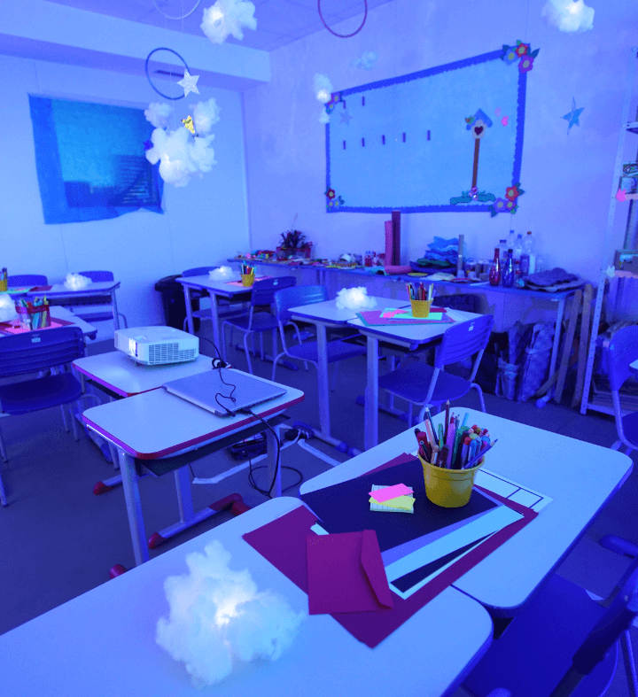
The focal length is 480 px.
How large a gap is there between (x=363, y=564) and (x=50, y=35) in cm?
502

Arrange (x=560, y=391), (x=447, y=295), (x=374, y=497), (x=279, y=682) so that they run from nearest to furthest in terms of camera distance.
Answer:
(x=279, y=682)
(x=374, y=497)
(x=560, y=391)
(x=447, y=295)

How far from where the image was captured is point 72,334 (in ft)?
7.73

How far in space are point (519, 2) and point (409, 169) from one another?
137 centimetres

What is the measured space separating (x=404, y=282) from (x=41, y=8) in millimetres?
3833

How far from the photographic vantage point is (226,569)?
760 millimetres

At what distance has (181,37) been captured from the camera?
475 centimetres

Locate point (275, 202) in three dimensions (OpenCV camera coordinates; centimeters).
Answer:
(-53, -178, 580)

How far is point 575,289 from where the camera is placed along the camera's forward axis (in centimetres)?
316

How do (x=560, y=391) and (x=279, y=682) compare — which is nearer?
(x=279, y=682)

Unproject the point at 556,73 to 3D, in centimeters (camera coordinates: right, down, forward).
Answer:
(163, -189, 327)

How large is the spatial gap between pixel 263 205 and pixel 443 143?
2653 mm

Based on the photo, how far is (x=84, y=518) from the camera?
216 centimetres

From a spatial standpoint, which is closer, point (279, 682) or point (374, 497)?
point (279, 682)

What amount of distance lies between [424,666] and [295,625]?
0.18 m

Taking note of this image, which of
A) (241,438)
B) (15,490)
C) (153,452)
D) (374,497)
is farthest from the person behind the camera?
(15,490)

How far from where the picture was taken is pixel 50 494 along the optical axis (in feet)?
7.70

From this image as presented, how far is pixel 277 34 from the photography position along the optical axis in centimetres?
481

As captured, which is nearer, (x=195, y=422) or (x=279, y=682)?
(x=279, y=682)

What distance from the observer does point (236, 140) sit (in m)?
5.96

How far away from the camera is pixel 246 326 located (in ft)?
12.6

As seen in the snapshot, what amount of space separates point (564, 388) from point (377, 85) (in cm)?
310

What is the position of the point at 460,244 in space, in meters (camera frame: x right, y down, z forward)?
(1.15, -0.84, 3.87)
